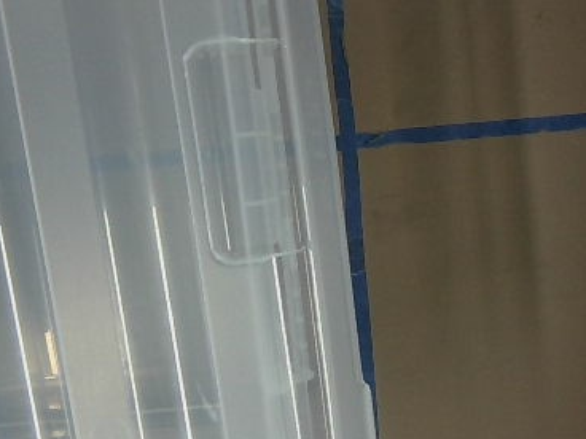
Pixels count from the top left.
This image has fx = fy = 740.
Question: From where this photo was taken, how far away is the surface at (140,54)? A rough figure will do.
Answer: Roughly 45 cm.

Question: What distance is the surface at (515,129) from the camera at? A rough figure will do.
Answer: Somewhere near 46 cm.

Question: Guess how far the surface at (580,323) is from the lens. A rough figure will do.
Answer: 47 cm.

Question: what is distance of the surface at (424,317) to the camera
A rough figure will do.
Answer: The surface at (424,317) sits about 48 cm away.

